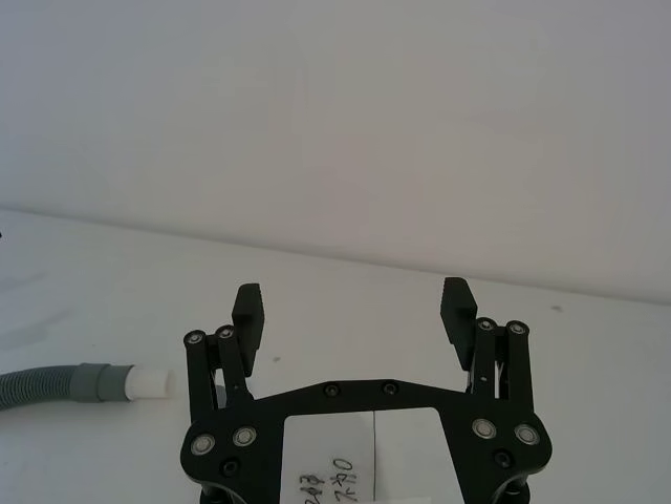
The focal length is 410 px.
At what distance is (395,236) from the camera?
17.03 inches

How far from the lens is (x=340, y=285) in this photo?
409mm

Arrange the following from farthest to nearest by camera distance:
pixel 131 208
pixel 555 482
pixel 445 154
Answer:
pixel 131 208 → pixel 445 154 → pixel 555 482

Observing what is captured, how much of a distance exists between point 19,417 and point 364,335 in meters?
0.252

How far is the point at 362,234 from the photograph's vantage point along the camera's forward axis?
44.4cm

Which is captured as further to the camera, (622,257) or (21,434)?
(622,257)

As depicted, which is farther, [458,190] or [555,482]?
[458,190]

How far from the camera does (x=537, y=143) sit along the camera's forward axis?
0.344 metres

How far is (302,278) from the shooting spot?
1.366 ft

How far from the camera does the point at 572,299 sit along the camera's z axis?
40.2 centimetres

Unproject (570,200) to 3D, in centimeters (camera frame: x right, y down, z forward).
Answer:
(20.7, -4.6, 36.4)

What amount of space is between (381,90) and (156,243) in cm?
29.5

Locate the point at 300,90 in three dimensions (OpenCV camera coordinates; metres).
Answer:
(-0.035, -0.150, 0.384)

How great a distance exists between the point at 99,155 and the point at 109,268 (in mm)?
161

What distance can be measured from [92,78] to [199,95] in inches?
4.83

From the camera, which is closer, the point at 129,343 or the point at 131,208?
the point at 129,343

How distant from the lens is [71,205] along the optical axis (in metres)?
0.540

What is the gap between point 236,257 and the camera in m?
0.446

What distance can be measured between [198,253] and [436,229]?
0.835ft

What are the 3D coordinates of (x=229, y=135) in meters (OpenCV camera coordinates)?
(-0.114, -0.122, 0.432)

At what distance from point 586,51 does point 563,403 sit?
26.4 centimetres

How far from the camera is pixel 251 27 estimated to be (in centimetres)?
36.3

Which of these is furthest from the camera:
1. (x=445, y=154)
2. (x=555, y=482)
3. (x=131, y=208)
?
(x=131, y=208)
